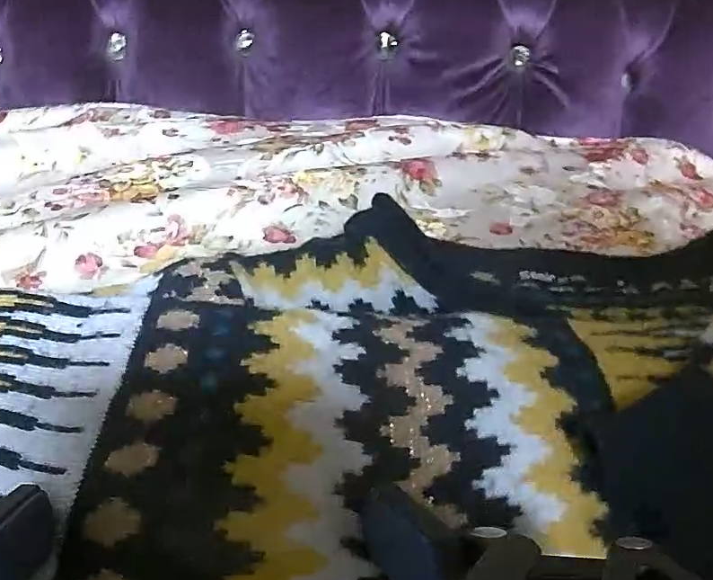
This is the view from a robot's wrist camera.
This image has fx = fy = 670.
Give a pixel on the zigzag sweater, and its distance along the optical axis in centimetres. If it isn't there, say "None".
column 352, row 396, 16.6 centimetres

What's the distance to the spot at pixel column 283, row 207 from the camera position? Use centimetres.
28.3 centimetres.

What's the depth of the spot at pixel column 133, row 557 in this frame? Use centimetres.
12.1 centimetres.

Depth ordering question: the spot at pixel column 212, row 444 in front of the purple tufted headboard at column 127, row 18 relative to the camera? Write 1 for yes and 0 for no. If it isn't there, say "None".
1

